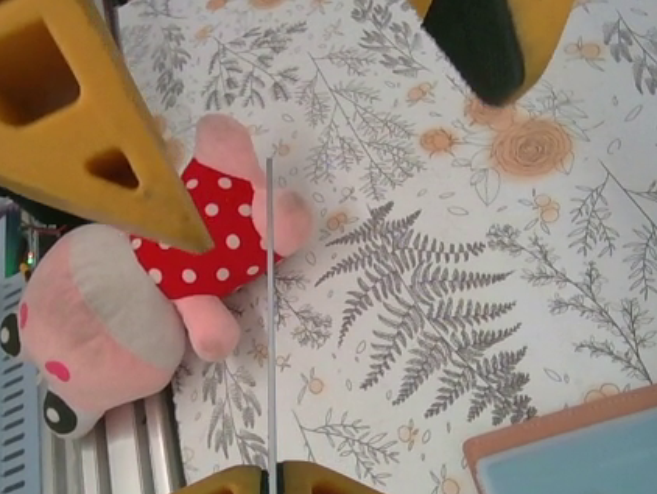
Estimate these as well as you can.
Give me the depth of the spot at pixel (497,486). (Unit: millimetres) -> 282 millimetres
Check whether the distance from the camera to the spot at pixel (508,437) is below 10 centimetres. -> no
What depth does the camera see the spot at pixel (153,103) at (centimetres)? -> 51.7 centimetres
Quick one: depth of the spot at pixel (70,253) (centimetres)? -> 34.0 centimetres
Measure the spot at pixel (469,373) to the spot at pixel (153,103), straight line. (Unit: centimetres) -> 35.0 centimetres
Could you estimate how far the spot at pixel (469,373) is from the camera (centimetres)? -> 32.2 centimetres
